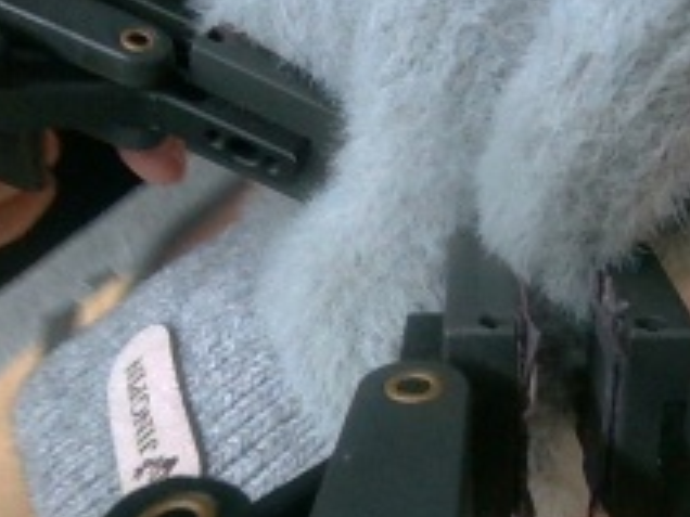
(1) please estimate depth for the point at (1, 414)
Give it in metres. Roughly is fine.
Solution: Close to 0.38 m.
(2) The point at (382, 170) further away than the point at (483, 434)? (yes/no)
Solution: Yes
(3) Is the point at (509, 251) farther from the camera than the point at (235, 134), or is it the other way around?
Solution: The point at (235, 134) is further away.
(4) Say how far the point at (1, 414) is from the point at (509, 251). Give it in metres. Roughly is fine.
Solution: It comes to 0.36 m.
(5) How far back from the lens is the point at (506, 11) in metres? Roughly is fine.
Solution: The camera is 0.11 m from the point at (506, 11).
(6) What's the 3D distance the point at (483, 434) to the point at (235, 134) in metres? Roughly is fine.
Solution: My estimate is 0.08 m.
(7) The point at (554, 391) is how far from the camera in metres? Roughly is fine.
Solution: Somewhere near 0.09 m.
